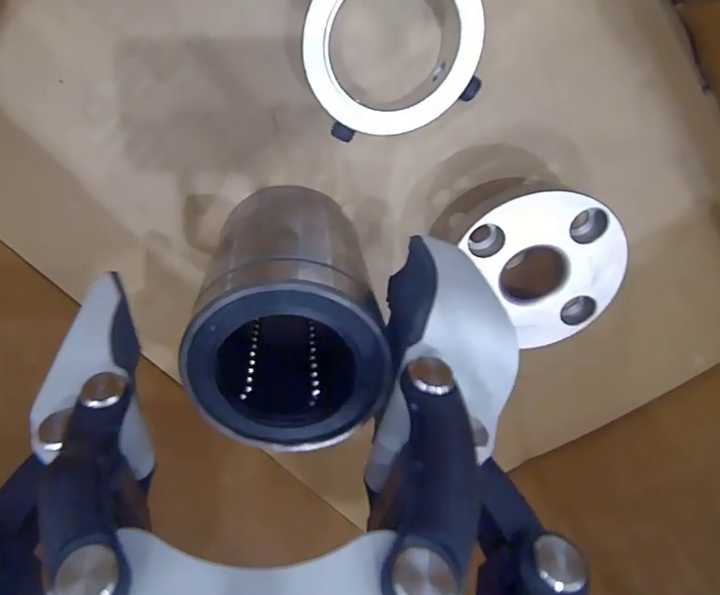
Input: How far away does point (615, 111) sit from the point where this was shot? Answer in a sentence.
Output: The camera sees point (615, 111) at a depth of 151 millimeters.
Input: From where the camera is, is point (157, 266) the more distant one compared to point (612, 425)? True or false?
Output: False.
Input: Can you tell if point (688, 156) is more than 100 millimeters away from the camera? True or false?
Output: True.
